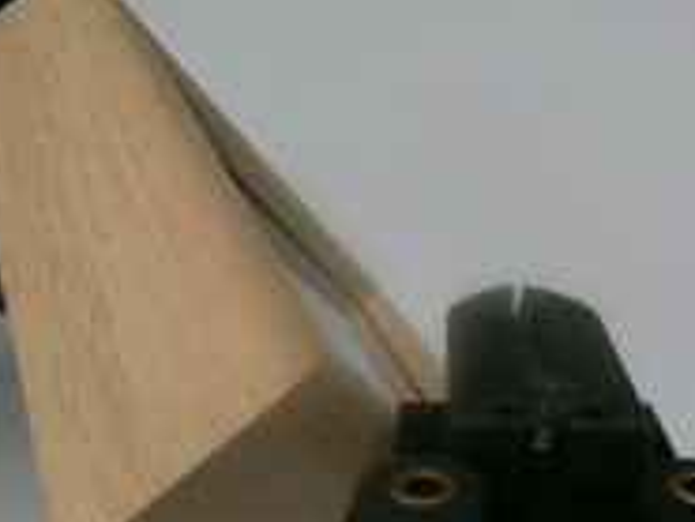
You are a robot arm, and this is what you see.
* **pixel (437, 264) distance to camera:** 0.263 metres.
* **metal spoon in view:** No.
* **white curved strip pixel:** White curved strip not visible.
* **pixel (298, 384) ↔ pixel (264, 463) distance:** 0.008 metres.
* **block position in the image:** (137, 283)
